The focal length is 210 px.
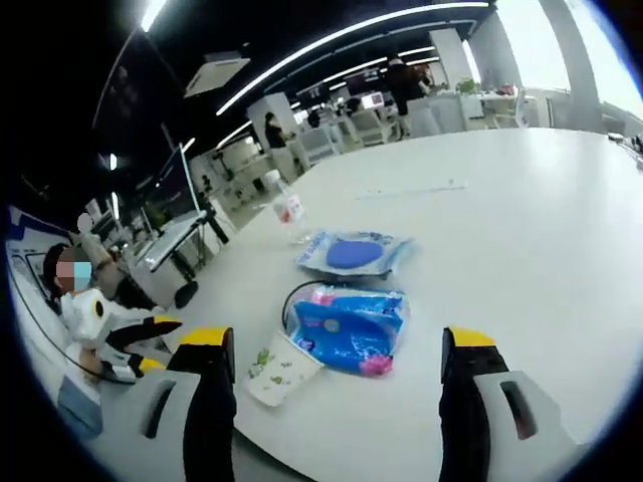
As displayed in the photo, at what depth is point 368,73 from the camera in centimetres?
269.1

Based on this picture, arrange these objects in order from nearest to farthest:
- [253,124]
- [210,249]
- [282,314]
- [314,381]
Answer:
[314,381] < [282,314] < [210,249] < [253,124]

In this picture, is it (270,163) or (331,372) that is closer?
(331,372)

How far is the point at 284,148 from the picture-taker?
352.4 centimetres

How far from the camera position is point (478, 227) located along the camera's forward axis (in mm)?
308

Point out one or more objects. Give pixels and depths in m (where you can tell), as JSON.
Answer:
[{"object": "upright water bottle", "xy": [284, 208]}, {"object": "coiled black cable", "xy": [285, 303]}, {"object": "round white table", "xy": [522, 231]}, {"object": "blue disc", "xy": [353, 251], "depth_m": 0.366}, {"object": "blue tissue pack", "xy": [348, 324], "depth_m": 0.229}, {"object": "white power strip", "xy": [413, 188], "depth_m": 0.513}]

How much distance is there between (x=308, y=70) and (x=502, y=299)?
5768 millimetres

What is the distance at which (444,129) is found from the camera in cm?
129.0

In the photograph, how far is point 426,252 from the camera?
1.050 ft

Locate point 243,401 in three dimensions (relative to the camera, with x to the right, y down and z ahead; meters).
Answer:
(-0.123, 0.229, 0.203)

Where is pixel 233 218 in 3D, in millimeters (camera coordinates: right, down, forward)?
(-2009, -316, 3939)

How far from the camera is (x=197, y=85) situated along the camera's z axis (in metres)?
2.17

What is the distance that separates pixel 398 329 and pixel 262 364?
0.15m

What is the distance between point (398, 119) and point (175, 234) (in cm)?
315.1

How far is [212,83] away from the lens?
2444 mm

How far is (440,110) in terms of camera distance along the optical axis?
1239 millimetres

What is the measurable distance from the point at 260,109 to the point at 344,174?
484.6cm

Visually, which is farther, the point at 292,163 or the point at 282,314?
the point at 292,163
